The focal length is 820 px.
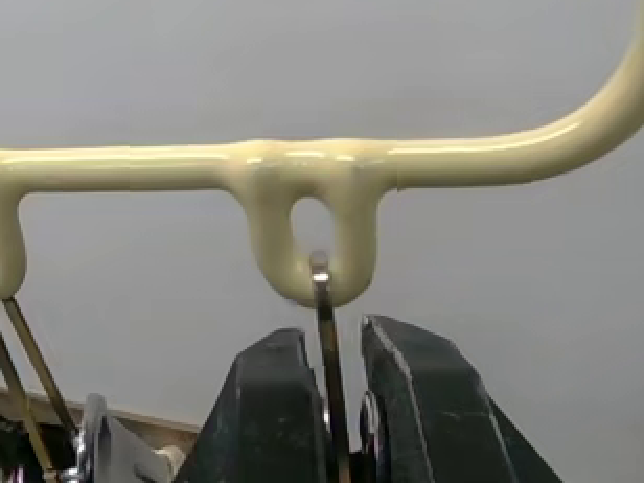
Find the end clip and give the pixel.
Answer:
(327, 394)

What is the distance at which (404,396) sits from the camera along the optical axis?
0.080 m

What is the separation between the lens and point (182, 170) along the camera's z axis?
0.105 m

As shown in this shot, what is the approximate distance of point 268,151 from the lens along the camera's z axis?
0.099 meters

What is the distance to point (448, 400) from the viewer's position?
7.8 centimetres

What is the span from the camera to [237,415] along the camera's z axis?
0.248ft

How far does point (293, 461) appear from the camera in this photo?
7.0 centimetres

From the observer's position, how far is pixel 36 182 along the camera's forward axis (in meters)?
0.108
